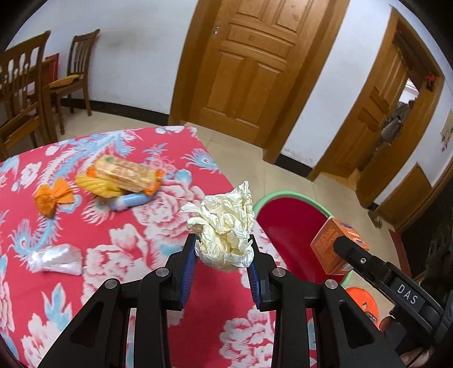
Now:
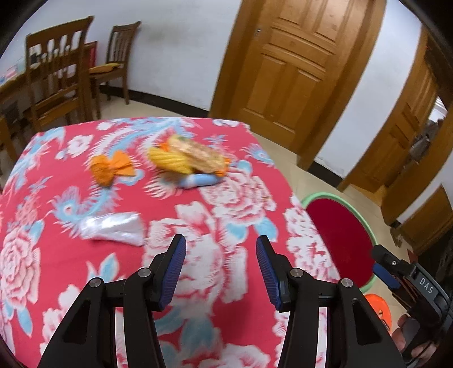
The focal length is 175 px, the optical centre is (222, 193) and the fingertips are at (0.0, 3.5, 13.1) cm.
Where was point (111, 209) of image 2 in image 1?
[55, 239]
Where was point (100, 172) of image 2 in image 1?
[42, 204]
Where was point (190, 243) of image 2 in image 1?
[123, 269]
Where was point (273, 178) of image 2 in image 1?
[215, 186]
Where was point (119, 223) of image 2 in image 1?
[56, 256]
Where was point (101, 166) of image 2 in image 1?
[44, 197]
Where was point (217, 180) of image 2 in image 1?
[149, 198]
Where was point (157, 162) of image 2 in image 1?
[86, 188]
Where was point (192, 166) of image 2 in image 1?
[119, 187]
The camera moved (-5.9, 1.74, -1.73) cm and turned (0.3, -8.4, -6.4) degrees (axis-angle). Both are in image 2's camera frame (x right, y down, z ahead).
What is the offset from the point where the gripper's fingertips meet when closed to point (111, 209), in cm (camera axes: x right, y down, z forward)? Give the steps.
Same point in image 1: (55, 239)
Lens distortion: too large to triangulate
Estimated depth ≈ 19.0 cm
Right of the camera ≈ -14.1 cm
Down from the camera ≈ 1.9 cm
Offset = (right, down, depth) - fingertips = (-14.1, 1.9, 19.0) - (0.0, 3.5, 13.1) = (-14.1, -1.6, 5.9) cm
Between the fingers? no
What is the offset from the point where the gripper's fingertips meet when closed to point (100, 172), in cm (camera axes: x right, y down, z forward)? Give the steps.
Same point in image 1: (42, 204)
Lens distortion: significant, but it mostly cancels in the depth
Corrected for the turn = (42, 204) rotated by (-0.3, 8.4, 6.4) degrees = (88, 187)
Shift in y = 187 - 172 = 15 px
Pixels from centre = 187 - 193 = -6 px
Depth = (focal length · move down - pixels from centre · move ahead) / shift = (175 · 1.74 - (-6) · (-1.73)) / 15 = (304.5 - 10.38) / 15 = 294.12 / 15 = 19.6 cm
Right of the camera ≈ -16.8 cm
Down from the camera ≈ -3.0 cm
Offset = (right, down, depth) - fingertips = (-16.8, -3.0, 19.6) - (0.0, 3.5, 13.1) = (-16.8, -6.5, 6.5) cm
Between the fingers? no
